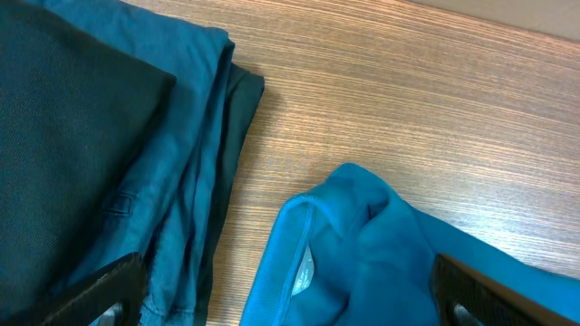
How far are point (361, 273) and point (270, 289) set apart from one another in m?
0.082

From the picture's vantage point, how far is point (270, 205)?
10.99 inches

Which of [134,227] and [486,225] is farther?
[486,225]

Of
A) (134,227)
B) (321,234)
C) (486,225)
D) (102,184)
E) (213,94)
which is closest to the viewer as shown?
(102,184)

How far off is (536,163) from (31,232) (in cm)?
43.5

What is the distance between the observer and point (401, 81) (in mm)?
308

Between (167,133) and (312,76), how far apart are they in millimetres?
161

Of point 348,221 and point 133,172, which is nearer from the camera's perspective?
point 133,172

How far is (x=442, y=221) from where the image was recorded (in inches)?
10.87

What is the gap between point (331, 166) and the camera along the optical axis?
29.0cm

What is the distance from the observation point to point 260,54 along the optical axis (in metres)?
0.292

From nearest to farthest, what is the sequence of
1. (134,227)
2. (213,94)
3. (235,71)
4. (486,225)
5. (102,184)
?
(102,184)
(134,227)
(213,94)
(235,71)
(486,225)

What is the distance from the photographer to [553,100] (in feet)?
1.077

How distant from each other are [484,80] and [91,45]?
361 millimetres

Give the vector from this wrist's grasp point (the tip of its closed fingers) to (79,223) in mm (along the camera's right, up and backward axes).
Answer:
(-114, 2, -63)

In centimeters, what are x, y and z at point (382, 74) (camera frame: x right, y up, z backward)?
(9.7, 9.3, -30.6)

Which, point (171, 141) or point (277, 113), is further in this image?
point (277, 113)

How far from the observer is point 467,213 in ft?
0.992

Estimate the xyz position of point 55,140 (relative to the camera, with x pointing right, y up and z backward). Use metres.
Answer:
(-0.119, 0.012, -0.147)

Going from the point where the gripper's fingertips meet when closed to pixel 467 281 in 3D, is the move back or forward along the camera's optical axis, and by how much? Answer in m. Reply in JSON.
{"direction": "back", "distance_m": 0.020}

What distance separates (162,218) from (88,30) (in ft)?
0.462

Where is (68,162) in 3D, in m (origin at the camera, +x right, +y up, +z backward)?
(-0.115, 0.001, -0.150)

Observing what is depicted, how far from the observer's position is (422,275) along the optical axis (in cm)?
25.6

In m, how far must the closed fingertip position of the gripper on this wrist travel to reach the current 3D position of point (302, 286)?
0.192

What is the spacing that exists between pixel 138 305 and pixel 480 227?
325 millimetres

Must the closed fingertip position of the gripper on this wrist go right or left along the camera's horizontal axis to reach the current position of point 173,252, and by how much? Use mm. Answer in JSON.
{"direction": "left", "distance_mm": 77}

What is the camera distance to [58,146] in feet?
0.485
